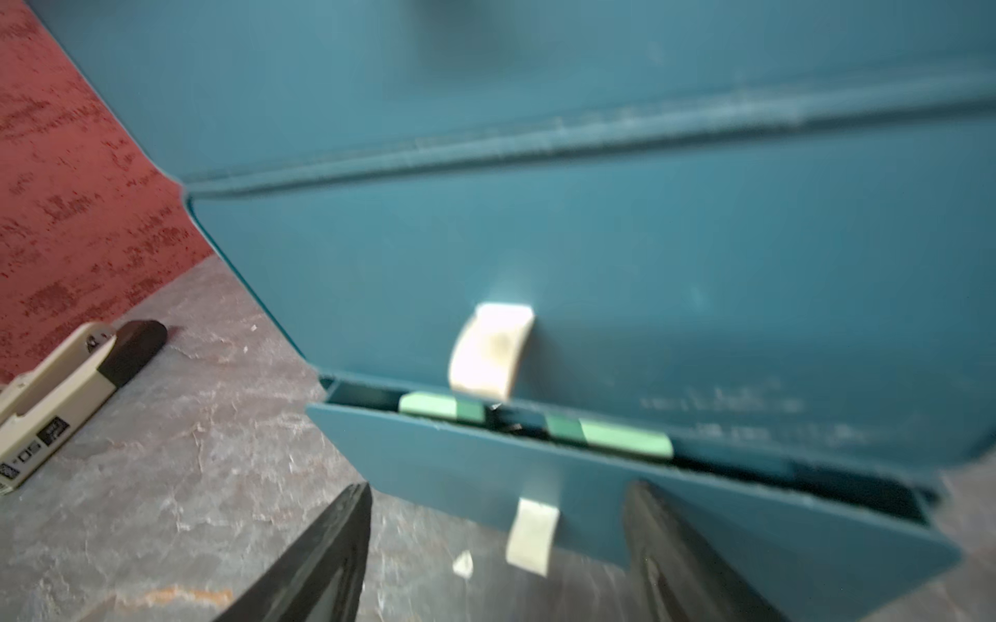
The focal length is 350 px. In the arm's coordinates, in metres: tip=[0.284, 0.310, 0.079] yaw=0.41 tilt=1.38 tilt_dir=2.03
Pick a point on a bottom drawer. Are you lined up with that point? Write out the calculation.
Bottom drawer: at (828, 555)
Going straight down, the gripper lands at: (518, 549)
Offset right in the image ≈ 0.079 m
Offset up in the image ≈ -0.011 m
Image right, in the arm's axes = (cos(yaw), sin(yaw)) = (cos(0.41), sin(0.41)) = (0.917, 0.399)
Image up, in the arm's axes = (-sin(yaw), cos(yaw)) = (-0.399, 0.917)
Move = offset right * image right + offset up * image up = 0.079 * (0.917, 0.399) + (-0.011) * (-0.399, 0.917) = (0.077, 0.021) m
Goal = tip + move = (0.284, 0.310) + (0.077, 0.021) = (0.361, 0.331) m
Length of the move = sqrt(0.077^2 + 0.021^2) = 0.080 m
Lined up (within 0.02 m)? 0.080 >= 0.02, so no
